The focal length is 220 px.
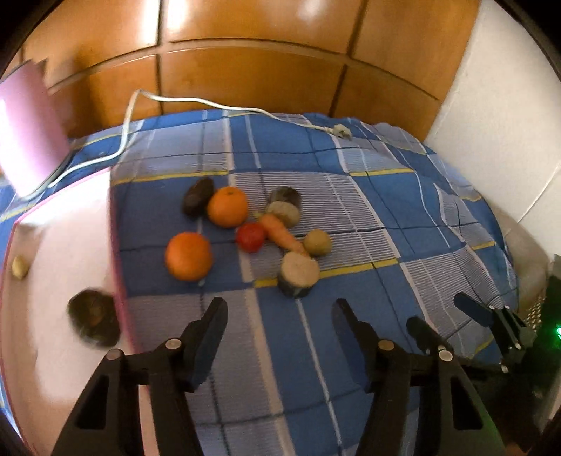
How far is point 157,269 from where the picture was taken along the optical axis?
0.550 feet

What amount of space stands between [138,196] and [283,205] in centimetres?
17.0

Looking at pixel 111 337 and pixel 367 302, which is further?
pixel 367 302

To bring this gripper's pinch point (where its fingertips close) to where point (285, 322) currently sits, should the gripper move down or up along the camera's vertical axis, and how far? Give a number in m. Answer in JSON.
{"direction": "down", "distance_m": 0.027}

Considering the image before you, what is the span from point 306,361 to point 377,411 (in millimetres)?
111

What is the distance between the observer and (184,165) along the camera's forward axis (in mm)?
254

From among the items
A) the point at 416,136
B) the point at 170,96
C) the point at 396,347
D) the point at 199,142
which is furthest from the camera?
the point at 416,136

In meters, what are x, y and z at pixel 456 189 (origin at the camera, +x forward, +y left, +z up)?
(0.389, -0.446, 0.138)

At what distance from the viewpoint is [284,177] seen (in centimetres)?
27.0

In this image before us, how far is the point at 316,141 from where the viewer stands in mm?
312

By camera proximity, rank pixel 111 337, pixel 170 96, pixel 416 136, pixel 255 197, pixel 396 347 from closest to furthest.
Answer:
1. pixel 396 347
2. pixel 111 337
3. pixel 255 197
4. pixel 170 96
5. pixel 416 136

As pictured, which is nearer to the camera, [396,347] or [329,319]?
[396,347]

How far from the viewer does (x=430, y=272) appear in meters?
0.219

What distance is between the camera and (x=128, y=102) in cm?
28.9

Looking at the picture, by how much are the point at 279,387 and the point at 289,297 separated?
0.075 meters

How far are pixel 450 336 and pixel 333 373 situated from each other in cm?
14.5

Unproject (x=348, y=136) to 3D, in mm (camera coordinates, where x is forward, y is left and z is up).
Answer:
(353, -132, 202)

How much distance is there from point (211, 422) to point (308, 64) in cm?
55.3

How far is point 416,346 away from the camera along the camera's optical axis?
0.517 ft

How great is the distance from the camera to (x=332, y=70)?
34.5cm

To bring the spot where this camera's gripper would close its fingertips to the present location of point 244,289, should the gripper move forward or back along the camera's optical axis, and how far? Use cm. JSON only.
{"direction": "forward", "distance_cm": 4.4}

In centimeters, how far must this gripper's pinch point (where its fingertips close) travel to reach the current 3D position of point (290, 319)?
4.4

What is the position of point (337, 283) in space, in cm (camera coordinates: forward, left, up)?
(19.2, -5.5, -3.7)

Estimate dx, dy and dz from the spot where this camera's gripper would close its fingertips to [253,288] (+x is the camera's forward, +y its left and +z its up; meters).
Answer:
(0.046, 0.020, -0.002)

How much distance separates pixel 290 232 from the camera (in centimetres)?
20.3

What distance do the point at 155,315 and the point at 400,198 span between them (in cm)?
35.2

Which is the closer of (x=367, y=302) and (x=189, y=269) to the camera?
(x=189, y=269)
